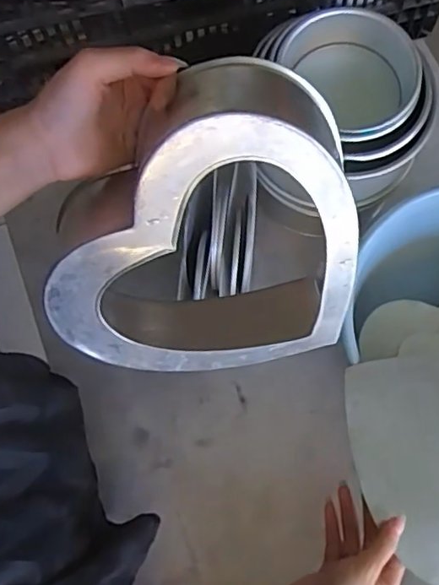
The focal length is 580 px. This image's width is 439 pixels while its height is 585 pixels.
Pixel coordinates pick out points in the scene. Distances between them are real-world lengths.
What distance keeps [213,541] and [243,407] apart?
13.9 cm

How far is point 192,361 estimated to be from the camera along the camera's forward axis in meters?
0.437

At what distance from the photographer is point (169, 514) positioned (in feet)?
2.040

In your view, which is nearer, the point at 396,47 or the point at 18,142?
the point at 18,142

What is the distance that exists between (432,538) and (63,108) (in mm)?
426

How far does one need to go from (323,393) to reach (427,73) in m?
0.350

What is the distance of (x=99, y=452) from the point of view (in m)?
0.641

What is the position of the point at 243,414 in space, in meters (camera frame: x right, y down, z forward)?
(0.030, 0.133, 0.640)

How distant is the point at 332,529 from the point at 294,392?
169mm

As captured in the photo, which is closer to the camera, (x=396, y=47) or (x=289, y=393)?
(x=396, y=47)

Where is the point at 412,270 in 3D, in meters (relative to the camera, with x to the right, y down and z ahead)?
(0.225, -0.026, 0.645)

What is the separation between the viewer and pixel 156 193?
1.098 feet

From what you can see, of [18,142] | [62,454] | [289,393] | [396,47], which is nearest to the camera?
[18,142]

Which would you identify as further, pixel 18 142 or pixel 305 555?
pixel 305 555

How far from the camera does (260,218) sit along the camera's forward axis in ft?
2.284

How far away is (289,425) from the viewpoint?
2.075 feet

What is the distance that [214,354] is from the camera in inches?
17.14

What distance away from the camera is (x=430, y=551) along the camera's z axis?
461 millimetres

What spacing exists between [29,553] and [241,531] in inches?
10.29

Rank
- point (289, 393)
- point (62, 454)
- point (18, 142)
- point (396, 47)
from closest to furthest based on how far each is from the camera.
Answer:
1. point (18, 142)
2. point (62, 454)
3. point (396, 47)
4. point (289, 393)

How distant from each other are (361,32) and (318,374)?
0.367 meters

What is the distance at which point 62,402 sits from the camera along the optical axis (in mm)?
515

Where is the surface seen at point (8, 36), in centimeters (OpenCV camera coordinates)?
(-21.1, -26.2, 60.0)
